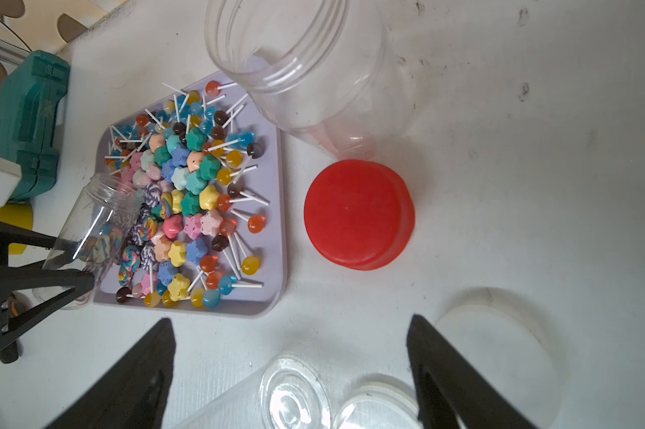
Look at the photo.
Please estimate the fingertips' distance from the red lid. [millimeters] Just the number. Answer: 95
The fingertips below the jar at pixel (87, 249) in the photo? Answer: yes
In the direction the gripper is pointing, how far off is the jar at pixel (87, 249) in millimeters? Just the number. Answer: 165
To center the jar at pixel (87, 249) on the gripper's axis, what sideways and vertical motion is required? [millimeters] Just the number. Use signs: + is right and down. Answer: -210, 105
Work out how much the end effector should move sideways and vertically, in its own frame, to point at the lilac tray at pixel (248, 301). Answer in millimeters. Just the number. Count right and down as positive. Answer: -31, 104
